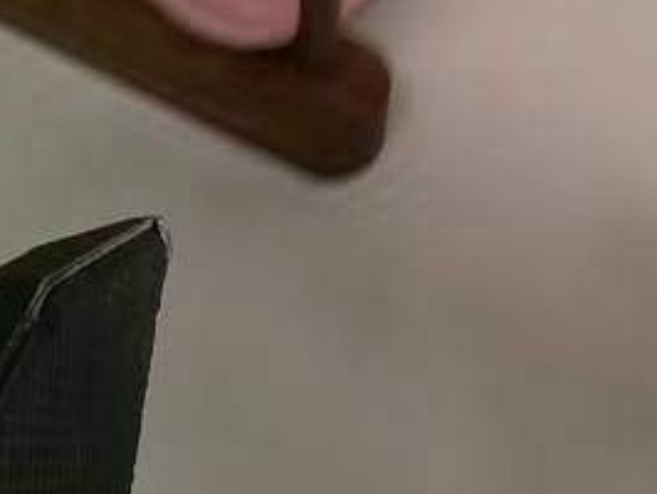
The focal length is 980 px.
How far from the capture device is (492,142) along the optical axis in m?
0.202

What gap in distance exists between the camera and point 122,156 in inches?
7.99

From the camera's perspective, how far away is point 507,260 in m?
0.186

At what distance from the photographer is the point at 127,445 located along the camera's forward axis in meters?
0.090

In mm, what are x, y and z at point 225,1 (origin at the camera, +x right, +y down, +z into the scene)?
(-17, -41, 161)

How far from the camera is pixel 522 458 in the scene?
0.160m

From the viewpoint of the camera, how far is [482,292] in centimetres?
18.2

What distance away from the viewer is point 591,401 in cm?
16.4

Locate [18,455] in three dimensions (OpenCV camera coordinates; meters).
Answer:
(-0.021, 0.014, 0.070)

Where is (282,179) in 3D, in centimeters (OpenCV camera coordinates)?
(-0.9, -1.4, 19.9)

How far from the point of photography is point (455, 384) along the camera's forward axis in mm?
170

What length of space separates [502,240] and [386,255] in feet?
0.075

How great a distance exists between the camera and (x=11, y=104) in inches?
8.28
